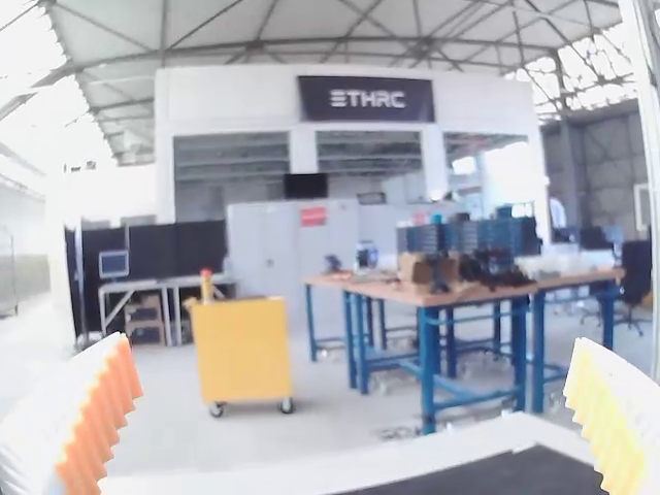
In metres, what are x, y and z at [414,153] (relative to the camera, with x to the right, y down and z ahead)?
(0.781, -1.402, 7.520)

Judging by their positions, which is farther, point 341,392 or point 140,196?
point 140,196

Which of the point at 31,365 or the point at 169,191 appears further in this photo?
the point at 169,191

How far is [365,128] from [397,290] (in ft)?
14.30

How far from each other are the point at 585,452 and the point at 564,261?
271.2cm

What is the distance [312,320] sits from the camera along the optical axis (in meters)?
5.54

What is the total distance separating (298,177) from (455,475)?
616.6cm

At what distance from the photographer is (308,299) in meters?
5.36

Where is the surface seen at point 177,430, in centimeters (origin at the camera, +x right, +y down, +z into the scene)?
(-114.5, 111.2, 335.7)

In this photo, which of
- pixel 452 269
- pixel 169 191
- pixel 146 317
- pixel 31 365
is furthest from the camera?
pixel 169 191

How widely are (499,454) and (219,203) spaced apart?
6.39 meters

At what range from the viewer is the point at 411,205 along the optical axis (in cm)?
728.6

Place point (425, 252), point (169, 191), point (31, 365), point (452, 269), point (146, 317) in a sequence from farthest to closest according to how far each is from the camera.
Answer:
point (169, 191) → point (146, 317) → point (31, 365) → point (425, 252) → point (452, 269)

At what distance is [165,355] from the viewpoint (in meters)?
5.56

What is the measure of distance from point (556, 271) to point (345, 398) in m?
1.73

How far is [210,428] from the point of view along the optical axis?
3.40 metres

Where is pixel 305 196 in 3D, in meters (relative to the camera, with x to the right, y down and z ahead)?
(-0.613, -0.752, 6.962)

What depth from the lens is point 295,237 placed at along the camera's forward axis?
6737mm

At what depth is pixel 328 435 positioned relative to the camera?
3260mm

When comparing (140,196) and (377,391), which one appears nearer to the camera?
(377,391)

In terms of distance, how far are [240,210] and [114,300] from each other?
1.86m

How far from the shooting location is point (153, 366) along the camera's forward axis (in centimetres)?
513.7

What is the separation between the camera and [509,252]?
3494mm
